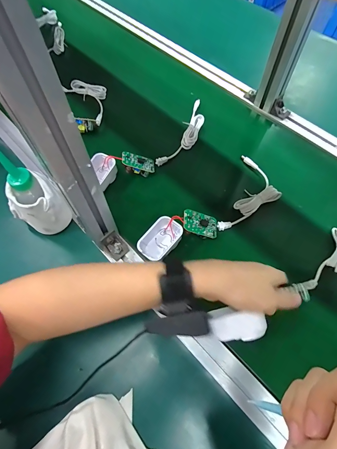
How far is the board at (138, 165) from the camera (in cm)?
48.0
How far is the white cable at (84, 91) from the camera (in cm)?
56.9
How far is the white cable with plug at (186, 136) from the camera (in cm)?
52.1
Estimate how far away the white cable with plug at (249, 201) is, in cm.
45.1
